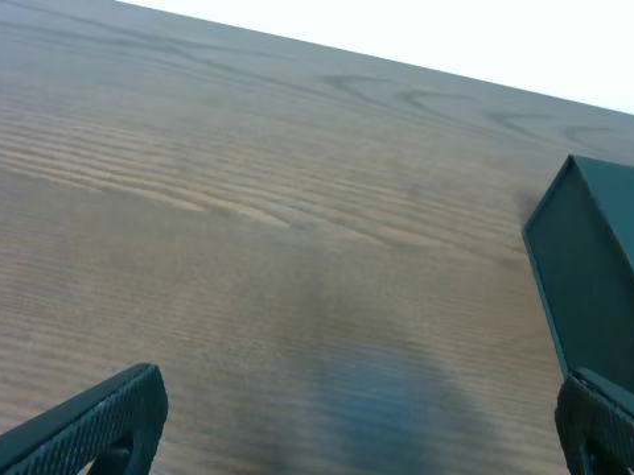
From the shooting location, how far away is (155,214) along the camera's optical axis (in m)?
0.318

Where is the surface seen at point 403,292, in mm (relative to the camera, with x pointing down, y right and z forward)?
(38, 60, 293)

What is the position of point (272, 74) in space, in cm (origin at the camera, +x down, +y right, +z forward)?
(-18.4, -4.9, 49.0)

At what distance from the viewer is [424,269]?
31.0 centimetres

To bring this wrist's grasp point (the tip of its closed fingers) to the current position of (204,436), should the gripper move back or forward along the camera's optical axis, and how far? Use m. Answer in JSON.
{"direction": "forward", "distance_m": 0.123}

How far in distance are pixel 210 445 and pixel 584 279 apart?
0.240 meters

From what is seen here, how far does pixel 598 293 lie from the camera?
24.1 cm

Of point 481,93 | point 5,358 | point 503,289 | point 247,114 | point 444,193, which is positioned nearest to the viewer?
point 5,358

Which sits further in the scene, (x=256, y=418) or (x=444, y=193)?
(x=444, y=193)

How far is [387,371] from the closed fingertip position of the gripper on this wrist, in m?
0.165

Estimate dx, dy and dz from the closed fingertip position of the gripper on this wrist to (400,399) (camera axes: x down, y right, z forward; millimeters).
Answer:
(58, 39, 145)

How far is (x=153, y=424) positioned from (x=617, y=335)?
9.24 inches

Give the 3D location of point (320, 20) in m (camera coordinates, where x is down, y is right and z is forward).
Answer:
(-0.284, 0.005, 0.561)

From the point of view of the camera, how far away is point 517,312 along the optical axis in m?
0.292

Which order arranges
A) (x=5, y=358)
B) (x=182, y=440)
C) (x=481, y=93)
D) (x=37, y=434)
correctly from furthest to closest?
(x=481, y=93)
(x=5, y=358)
(x=182, y=440)
(x=37, y=434)

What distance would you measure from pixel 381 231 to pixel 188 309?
0.496ft

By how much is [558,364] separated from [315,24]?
0.497 meters

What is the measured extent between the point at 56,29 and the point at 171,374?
0.444 metres

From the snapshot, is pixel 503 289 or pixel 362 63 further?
pixel 362 63

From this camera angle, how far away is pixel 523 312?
292 millimetres

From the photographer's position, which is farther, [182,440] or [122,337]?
[122,337]

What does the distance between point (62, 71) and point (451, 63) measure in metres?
0.455

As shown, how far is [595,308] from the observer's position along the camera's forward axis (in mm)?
242

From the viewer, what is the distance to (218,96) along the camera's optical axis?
0.440 m

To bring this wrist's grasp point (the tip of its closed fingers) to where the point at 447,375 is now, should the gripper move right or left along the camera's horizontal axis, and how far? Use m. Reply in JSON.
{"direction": "right", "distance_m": 0.070}

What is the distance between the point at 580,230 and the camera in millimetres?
271

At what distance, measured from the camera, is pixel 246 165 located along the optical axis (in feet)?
1.211
